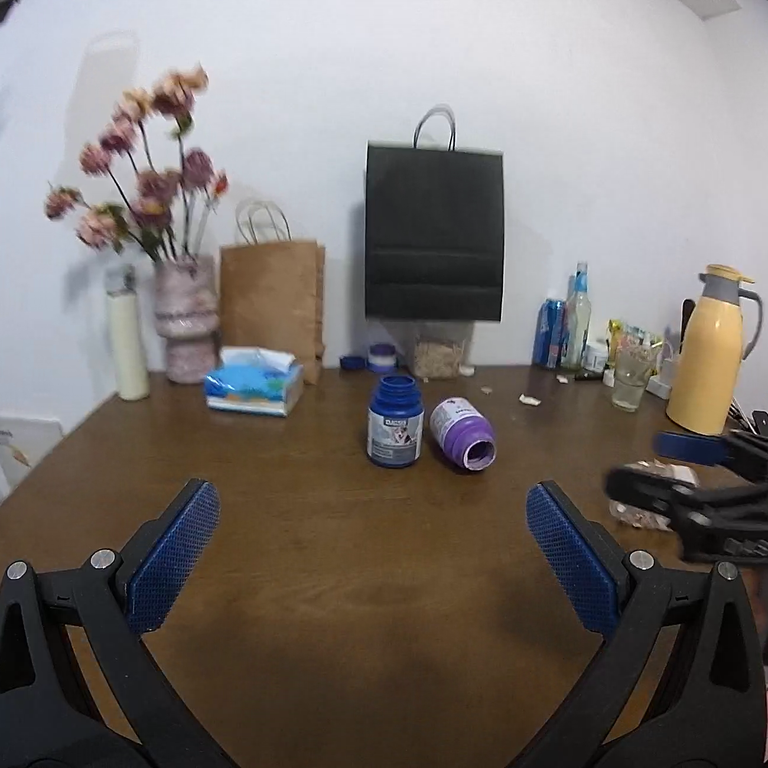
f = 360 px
Could you tell me how far apart the dark blue open jar near (395,423) and the brown table near (315,520) really are? Reply in plain English.
About 13.4 centimetres, straight-line.
closer one? the black bag near (435,234) / the dark blue open jar near (395,423)
Reply in plain English.
The dark blue open jar, it seems.
Estimate the purple open jar near (463,435)'s real width, not how big it looks in the image. Reply in plain English.
Around 6.3 centimetres, I'd say.
How much length does the dark blue open jar near (395,423) have? Reply in plain English.
Estimated 10.7 centimetres.
Which is nearer in depth, the tissue box near (254,387) or the brown paper bag near (272,302)? Reply in plain English.
The tissue box, by the look of it.
What's nearer the camera in this picture, the purple open jar near (463,435) or the flower vase near (186,319)? Reply in plain English.
The purple open jar is closest.
